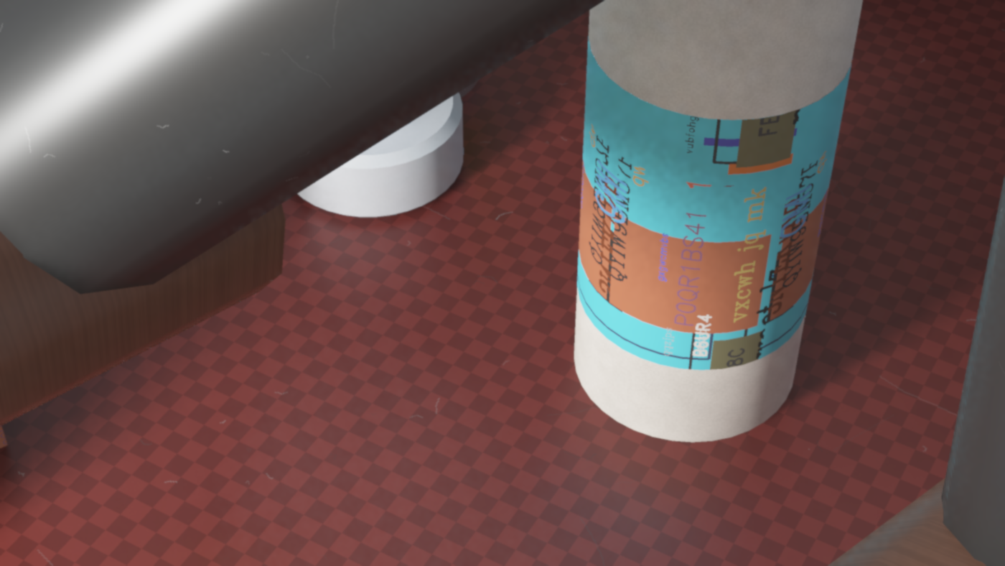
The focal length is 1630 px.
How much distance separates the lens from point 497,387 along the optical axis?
25.28 inches

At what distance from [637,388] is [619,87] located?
13.2 centimetres

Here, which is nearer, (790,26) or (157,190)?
(157,190)

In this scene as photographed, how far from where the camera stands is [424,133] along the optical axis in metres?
0.701

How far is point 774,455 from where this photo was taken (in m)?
0.617

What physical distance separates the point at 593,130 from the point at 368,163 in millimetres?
160

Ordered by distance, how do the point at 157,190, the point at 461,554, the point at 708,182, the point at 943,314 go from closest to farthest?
the point at 157,190
the point at 708,182
the point at 461,554
the point at 943,314

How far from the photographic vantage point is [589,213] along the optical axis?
58.1 centimetres

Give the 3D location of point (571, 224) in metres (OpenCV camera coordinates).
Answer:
(0.030, -0.025, 0.711)

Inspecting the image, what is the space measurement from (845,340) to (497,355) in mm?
141

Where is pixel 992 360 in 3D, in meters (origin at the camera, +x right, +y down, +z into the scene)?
(0.098, 0.016, 0.328)

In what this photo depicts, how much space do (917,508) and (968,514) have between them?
3.4 cm

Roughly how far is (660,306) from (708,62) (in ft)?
0.352

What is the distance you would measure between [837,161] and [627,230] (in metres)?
0.214

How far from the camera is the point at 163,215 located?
306 mm

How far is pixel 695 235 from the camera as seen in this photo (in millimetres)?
549

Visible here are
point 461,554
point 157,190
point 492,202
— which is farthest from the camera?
point 492,202

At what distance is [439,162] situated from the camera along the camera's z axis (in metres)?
0.707

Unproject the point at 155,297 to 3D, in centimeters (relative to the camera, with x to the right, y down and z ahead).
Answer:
(-7.2, 0.3, 33.9)

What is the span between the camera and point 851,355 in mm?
655

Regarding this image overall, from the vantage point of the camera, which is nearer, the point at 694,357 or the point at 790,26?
the point at 790,26

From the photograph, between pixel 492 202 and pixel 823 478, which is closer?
pixel 823 478

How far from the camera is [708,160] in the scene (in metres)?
0.527
